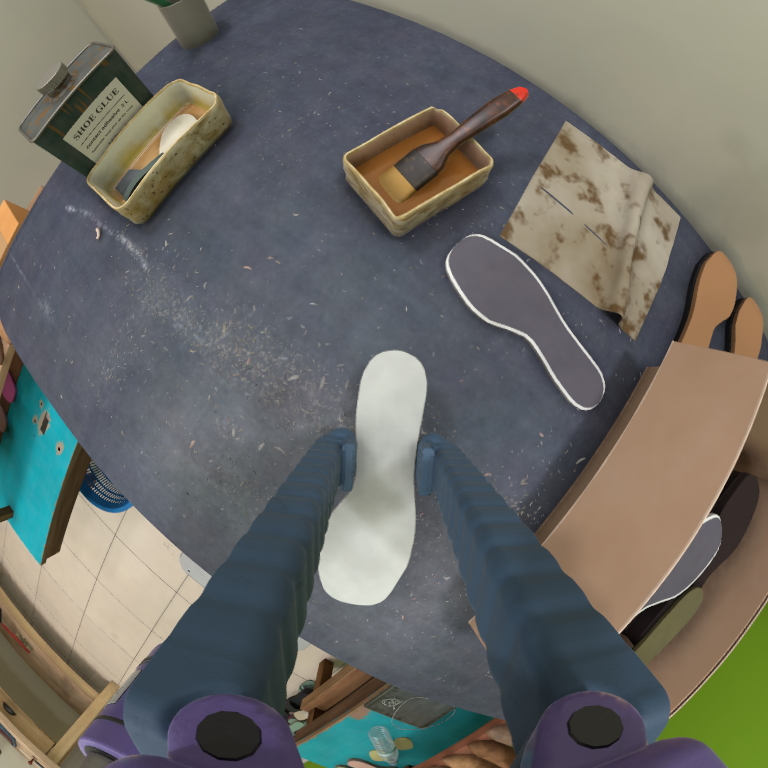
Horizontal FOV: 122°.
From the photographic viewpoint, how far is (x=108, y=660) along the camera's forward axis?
1.294m

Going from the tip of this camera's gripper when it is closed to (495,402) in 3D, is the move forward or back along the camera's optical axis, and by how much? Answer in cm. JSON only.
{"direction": "forward", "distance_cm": 8.2}

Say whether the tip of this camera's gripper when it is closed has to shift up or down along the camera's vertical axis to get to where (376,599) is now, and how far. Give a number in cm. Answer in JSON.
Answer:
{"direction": "down", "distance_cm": 14.3}

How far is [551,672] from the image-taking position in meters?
0.049

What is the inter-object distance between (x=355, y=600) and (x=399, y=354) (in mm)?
237

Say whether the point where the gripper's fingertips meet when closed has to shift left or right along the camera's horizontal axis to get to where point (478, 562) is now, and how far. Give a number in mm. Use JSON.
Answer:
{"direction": "right", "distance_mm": 31}

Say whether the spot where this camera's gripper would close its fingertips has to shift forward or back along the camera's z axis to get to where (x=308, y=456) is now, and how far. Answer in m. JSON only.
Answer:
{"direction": "back", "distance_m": 0.076}

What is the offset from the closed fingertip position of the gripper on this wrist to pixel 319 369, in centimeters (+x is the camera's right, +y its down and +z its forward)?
(-7.1, -7.9, 8.1)

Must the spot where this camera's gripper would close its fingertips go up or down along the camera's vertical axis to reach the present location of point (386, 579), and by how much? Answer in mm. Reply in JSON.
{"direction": "down", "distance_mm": 119}

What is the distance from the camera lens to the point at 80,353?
37.5cm

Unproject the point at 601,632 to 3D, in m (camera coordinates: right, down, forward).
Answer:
(0.049, 0.055, 0.056)

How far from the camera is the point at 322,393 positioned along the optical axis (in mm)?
377

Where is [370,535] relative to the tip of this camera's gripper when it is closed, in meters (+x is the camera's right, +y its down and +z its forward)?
(-0.014, 0.071, 0.006)

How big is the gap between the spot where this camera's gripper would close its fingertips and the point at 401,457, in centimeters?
1.3

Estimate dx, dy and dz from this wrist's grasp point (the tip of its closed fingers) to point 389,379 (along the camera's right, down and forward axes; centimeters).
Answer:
(0.2, -6.8, 0.2)

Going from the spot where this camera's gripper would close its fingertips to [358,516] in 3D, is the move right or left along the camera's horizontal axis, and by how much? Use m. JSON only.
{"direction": "left", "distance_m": 0.025}

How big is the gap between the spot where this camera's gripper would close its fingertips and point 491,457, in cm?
14.4

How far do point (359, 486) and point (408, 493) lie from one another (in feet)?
0.140

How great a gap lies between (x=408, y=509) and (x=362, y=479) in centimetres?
4.9

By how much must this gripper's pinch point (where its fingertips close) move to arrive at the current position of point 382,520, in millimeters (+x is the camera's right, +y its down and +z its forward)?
(-4, 56, 6)
